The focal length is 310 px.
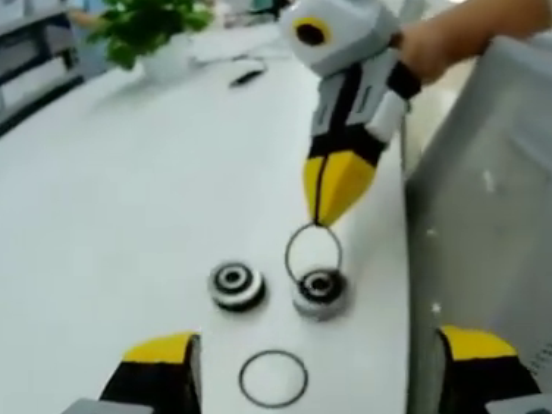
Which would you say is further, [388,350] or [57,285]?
[57,285]

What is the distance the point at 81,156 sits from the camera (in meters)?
0.485

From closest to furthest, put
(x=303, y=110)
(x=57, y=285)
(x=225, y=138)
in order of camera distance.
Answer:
(x=57, y=285) → (x=225, y=138) → (x=303, y=110)

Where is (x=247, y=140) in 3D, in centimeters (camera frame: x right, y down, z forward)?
(-4.2, -9.6, 44.2)

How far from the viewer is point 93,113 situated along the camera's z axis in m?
0.684

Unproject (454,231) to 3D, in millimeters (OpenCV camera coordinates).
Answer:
(157, 23, 244)

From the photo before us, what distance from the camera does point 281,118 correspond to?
1.605 ft

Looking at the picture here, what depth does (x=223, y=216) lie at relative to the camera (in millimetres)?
315

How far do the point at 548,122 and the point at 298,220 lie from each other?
234 mm

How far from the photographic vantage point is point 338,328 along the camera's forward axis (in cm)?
20.5

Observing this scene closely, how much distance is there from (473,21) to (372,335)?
0.289 meters

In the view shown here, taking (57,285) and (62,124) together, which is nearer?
(57,285)

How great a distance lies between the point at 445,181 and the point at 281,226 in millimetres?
171

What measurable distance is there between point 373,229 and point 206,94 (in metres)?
0.511

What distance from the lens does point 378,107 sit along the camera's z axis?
182 mm

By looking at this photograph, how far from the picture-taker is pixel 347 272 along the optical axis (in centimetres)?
24.3

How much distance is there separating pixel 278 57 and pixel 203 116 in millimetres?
445

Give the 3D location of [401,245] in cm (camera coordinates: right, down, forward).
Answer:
(10.8, 3.5, 25.5)

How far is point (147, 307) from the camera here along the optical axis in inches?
9.21

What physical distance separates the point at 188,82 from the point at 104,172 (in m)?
0.422

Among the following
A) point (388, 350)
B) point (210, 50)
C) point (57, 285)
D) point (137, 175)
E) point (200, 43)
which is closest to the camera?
point (388, 350)

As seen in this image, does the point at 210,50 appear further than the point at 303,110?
Yes

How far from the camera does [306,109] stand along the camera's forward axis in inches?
20.07
